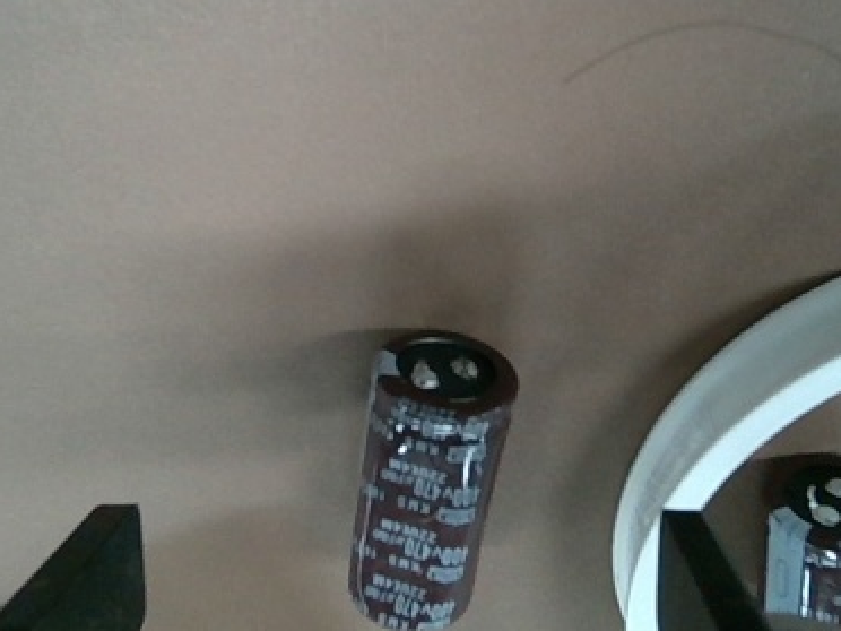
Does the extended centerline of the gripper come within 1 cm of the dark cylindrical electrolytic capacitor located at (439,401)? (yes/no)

no

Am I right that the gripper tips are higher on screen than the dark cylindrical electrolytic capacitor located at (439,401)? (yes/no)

No.

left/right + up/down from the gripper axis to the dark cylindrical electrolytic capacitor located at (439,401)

The gripper should go 0.3 in to the right and 1.1 in up.

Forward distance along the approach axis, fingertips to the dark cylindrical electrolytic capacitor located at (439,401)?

0.4 in more.

